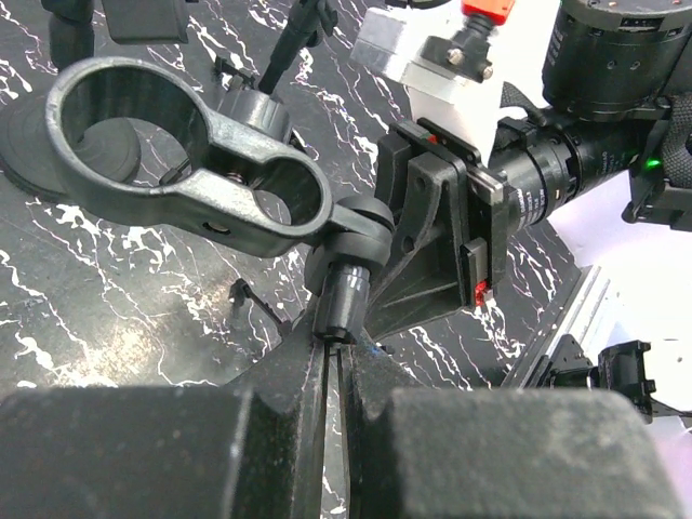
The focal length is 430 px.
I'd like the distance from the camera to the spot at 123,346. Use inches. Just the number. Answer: 13.4
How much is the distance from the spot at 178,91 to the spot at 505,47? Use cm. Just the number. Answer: 14.0
